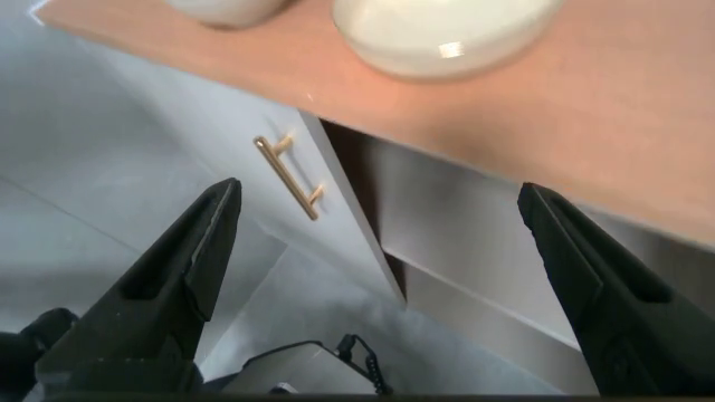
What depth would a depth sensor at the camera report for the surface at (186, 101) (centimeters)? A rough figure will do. 49
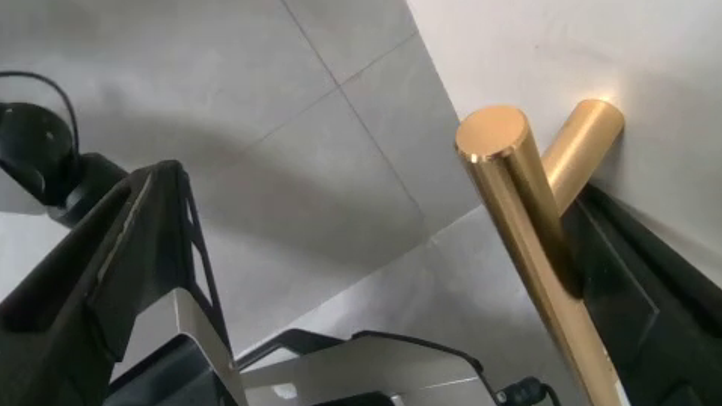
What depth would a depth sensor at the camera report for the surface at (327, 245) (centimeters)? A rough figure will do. 93
